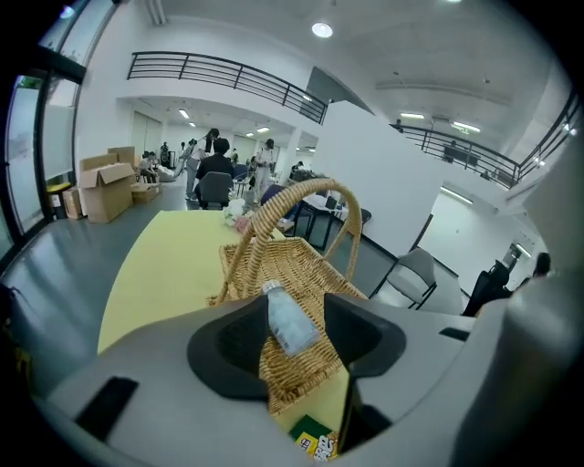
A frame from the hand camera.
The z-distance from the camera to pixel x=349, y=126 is 317.5 cm.
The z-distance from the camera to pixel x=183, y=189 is 304.2 cm.
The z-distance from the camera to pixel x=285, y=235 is 142.3 cm.
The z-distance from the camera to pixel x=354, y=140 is 312.3 cm.
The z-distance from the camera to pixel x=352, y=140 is 317.4 cm.
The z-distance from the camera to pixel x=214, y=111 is 308.2 cm.
